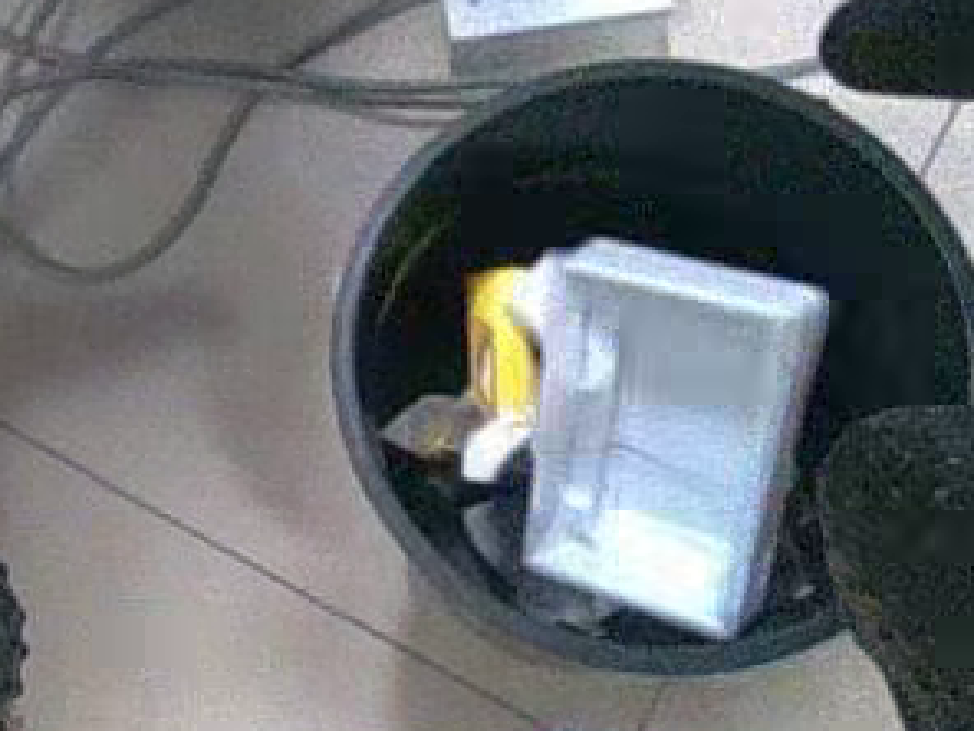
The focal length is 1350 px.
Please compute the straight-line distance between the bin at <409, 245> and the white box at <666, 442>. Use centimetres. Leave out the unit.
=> 13.3
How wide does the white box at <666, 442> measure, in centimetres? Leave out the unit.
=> 10.4
